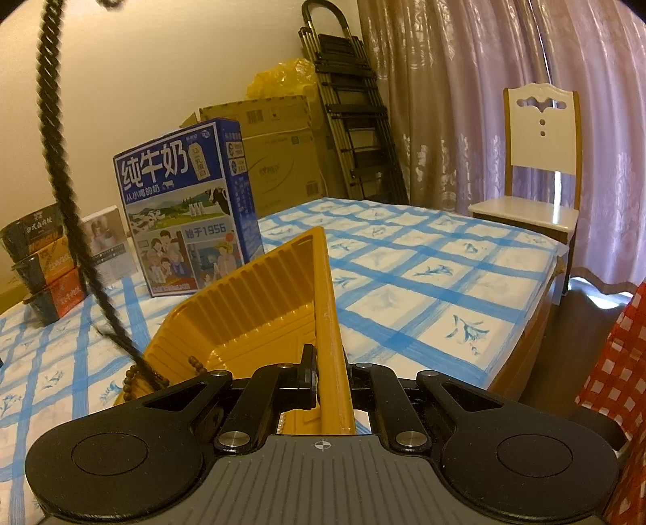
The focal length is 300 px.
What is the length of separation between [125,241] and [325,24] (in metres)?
1.76

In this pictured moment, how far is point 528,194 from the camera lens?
115.9cm

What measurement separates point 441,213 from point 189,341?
66.8 centimetres

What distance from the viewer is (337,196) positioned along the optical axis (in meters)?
1.56

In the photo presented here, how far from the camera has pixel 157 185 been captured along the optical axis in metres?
0.43

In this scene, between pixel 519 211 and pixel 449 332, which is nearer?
pixel 449 332

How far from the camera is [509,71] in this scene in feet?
3.18

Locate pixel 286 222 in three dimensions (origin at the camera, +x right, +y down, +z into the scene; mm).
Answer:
(-102, -164, 855)

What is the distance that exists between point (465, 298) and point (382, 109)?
1.68 m

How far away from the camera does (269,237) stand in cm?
75.5

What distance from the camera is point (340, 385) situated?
0.314 feet

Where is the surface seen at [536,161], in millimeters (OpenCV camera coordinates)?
(941, -516, 1005)

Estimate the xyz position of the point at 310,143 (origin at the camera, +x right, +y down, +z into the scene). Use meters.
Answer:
(-0.042, -0.483, 1.004)

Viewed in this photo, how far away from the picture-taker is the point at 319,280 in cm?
18.9

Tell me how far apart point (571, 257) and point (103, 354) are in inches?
65.44

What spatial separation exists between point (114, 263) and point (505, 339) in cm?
81.4

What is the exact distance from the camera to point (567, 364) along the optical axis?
2.571 feet

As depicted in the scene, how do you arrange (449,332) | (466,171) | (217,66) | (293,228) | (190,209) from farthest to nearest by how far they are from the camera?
(466,171), (217,66), (293,228), (190,209), (449,332)

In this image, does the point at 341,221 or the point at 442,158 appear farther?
the point at 442,158

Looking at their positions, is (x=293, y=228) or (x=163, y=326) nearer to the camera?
(x=163, y=326)

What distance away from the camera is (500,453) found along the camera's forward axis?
4.5cm

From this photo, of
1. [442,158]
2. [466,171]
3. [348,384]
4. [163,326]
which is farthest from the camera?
[442,158]

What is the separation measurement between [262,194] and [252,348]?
2.506ft
